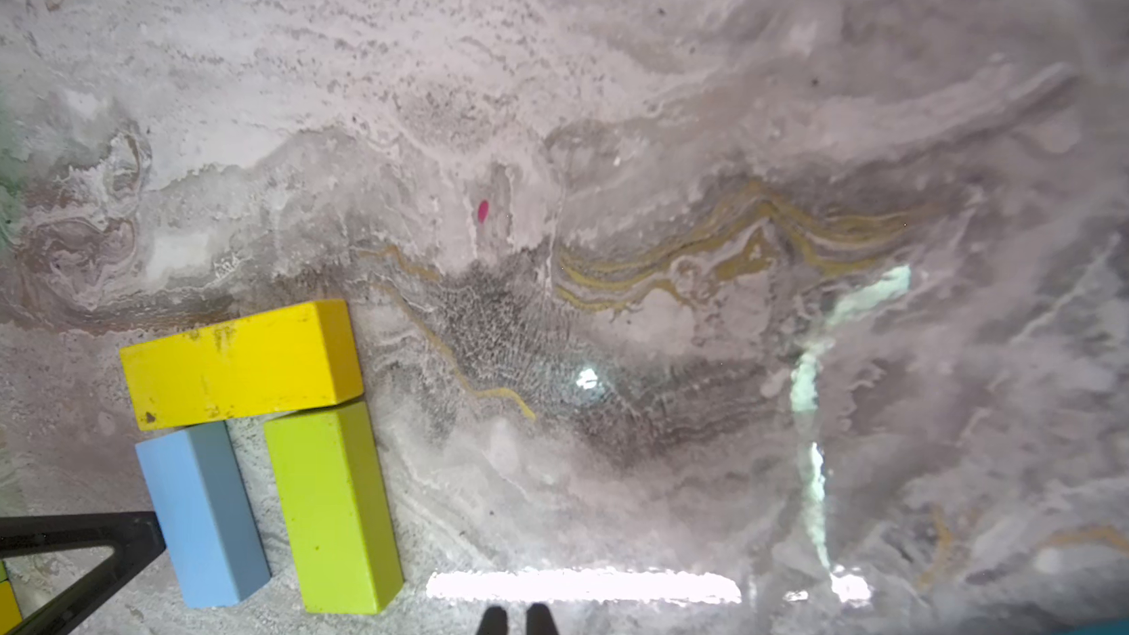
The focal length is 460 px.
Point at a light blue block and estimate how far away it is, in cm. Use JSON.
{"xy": [187, 461], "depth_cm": 15.6}
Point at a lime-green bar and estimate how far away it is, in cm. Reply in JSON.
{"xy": [323, 441], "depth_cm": 13.5}
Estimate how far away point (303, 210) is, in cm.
14.3
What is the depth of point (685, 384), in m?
0.115
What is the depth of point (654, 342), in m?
0.116
